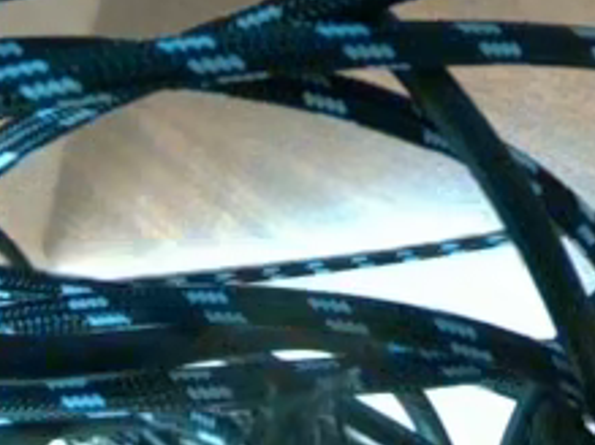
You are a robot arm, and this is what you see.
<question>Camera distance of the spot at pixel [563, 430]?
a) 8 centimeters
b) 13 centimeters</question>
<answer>a</answer>
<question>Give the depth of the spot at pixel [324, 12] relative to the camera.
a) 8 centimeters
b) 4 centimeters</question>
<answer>a</answer>
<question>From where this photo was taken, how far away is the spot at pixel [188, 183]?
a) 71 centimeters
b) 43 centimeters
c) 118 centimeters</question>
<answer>a</answer>
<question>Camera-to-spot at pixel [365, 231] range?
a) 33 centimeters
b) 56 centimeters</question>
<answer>b</answer>
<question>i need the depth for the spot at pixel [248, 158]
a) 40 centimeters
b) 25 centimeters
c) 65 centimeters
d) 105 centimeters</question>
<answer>c</answer>
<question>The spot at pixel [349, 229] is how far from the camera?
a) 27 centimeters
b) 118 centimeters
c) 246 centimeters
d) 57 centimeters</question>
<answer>d</answer>
